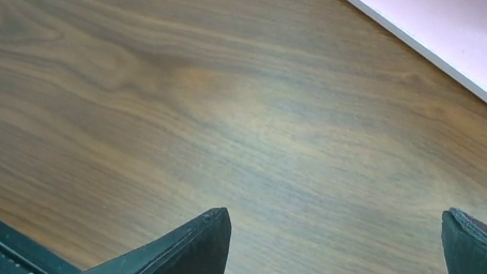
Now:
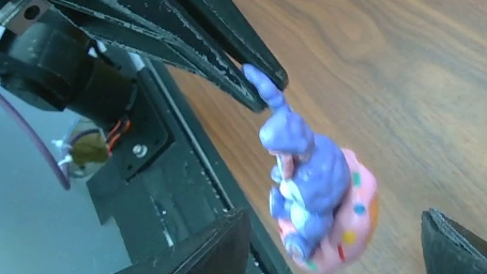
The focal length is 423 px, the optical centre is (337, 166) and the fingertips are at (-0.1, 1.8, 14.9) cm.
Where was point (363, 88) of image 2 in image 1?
[132, 107]
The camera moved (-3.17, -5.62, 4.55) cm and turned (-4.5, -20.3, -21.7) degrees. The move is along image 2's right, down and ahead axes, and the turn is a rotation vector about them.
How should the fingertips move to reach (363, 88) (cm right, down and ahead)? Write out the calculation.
In image 1: (132, 107)
Lens distortion: small
With the camera's turn undone = (132, 107) rotated by (4.5, 20.3, 21.7) degrees = (329, 40)
Disparity in y = 40 - 88 = -48 px
Pixels from centre = 40 - 166 = -126 px
Depth = (focal length · move down - pixels from centre · move ahead) / disparity = (423 · (-5.62) - (-126) · 4.55) / (-48) = (-2377.26 - (-573.3)) / (-48) = -1803.96 / (-48) = 37.6 cm
Right of the camera = (x - centre x) · depth / focal length = (363 - 337) · 37.6 / 423 = 2.3 cm
Down from the camera = (y - centre y) · depth / focal length = (88 - 166) · 37.6 / 423 = -6.9 cm
Offset = (right, down, depth) - fingertips = (2.3, -6.9, 37.6) - (-0.1, 1.8, 14.9) = (2.4, -8.7, 22.7) cm
If I closed now, would that point be between the fingertips? no
